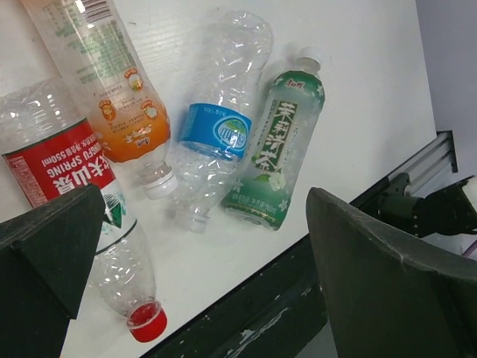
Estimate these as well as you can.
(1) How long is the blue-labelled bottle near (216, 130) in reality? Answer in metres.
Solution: 0.219 m.
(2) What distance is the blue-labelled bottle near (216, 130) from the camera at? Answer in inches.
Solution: 13.9 in.
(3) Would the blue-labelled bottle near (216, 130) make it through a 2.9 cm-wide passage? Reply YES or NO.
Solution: NO.
